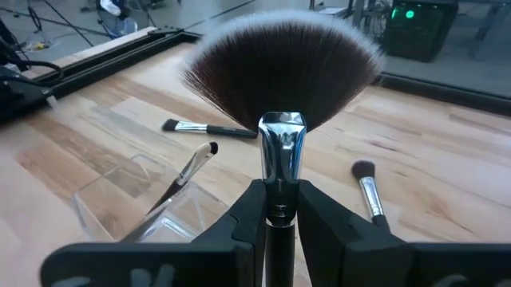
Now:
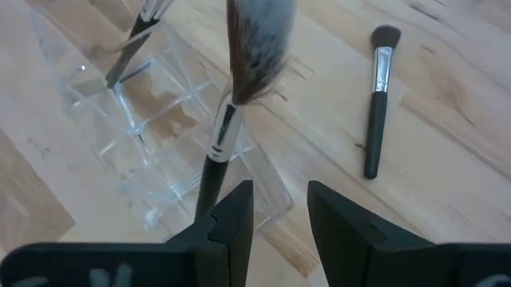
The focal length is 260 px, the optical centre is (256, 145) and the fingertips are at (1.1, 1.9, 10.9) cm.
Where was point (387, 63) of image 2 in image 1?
[374, 190]
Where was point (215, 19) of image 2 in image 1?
[217, 175]
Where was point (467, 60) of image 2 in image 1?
[434, 178]
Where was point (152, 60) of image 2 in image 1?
[162, 219]
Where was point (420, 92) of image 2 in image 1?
[410, 209]
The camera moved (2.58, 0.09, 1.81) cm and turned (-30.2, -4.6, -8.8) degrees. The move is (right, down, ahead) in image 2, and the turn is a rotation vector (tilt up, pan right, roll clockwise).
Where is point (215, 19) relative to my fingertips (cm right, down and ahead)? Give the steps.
Match in image 1: (217, 175)
Lens distortion: small
Without the rotation = (217, 175) rotated by (30.2, 4.6, 8.8) degrees = (243, 27)
Disparity in x = 243 − 215 = 28 px
Pixels from centre = 243 − 256 = -13 px
Depth = (focal length × move right − pixels from centre × move ahead) ÷ disparity = (260 × 2.58 − (-13) × 1.81) ÷ 28 = (670.8 − (-23.53)) ÷ 28 = 694.33 ÷ 28 = 24.8 cm
Right of the camera = (x − centre x) × depth ÷ focal length = (215 − 256) × 24.8 ÷ 260 = -3.9 cm
Down from the camera = (y − centre y) × depth ÷ focal length = (19 − 145) × 24.8 ÷ 260 = -12.0 cm
Offset = (right, down, depth) − fingertips = (-3.9, -12.0, 24.8) − (1.1, 1.9, 10.9) = (-5.0, -13.9, 13.9) cm
Would the fingertips close on that exact spot? no
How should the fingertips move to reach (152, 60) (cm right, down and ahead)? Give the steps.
Match in image 1: (162, 219)
Lens distortion: small
Without the rotation = (162, 219) rotated by (30.2, 4.6, 8.8) degrees = (186, 65)
Disparity in x = 186 − 152 = 34 px
Pixels from centre = 186 − 256 = -70 px
Depth = (focal length × move right − pixels from centre × move ahead) ÷ disparity = (260 × 2.58 − (-70) × 1.81) ÷ 34 = (670.8 − (-126.7)) ÷ 34 = 797.5 ÷ 34 = 23.5 cm
Right of the camera = (x − centre x) × depth ÷ focal length = (152 − 256) × 23.5 ÷ 260 = -9.4 cm
Down from the camera = (y − centre y) × depth ÷ focal length = (60 − 145) × 23.5 ÷ 260 = -7.7 cm
Offset = (right, down, depth) − fingertips = (-9.4, -7.7, 23.5) − (1.1, 1.9, 10.9) = (-10.5, -9.6, 12.6) cm
Would the fingertips close on that exact spot? no
